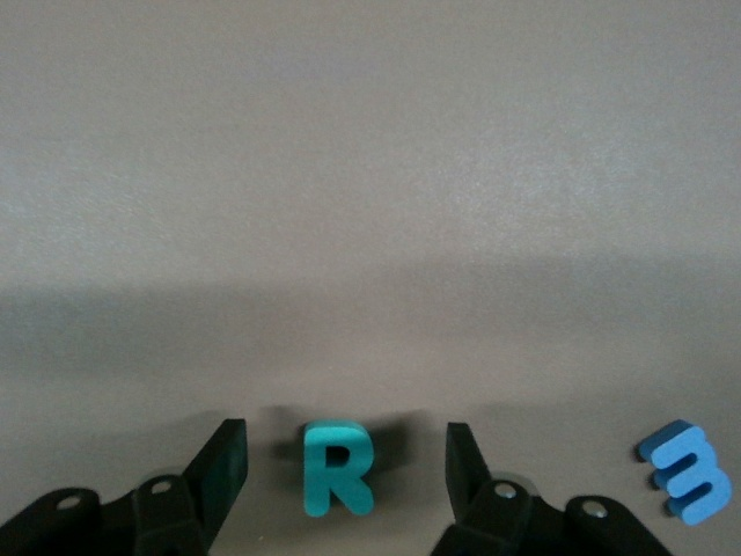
true width of the blue letter at (328,475) (cm) = 2.4
camera depth of the blue letter at (328,475) (cm) = 16.4
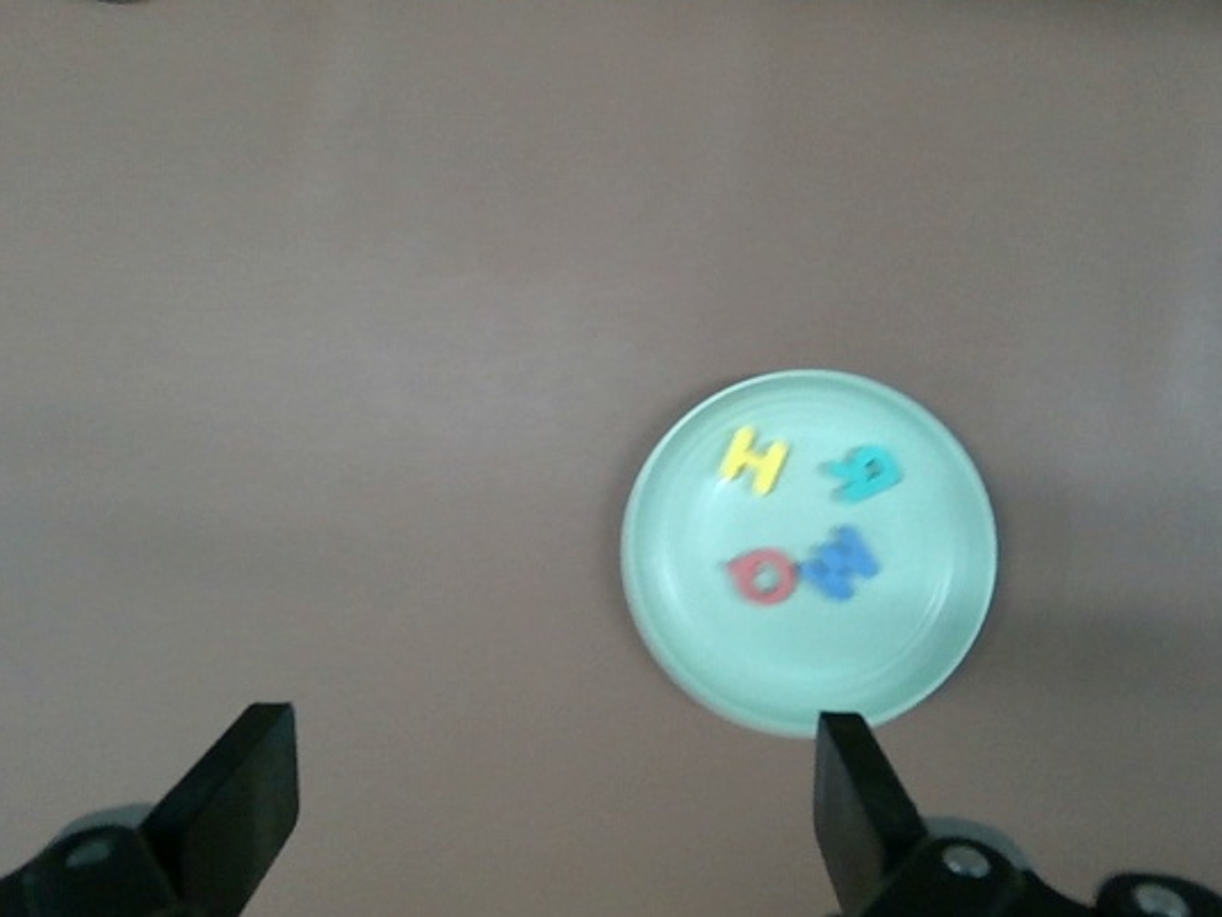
true width of the mint green plate (cm) = 20.1
camera depth of the mint green plate (cm) = 50.1
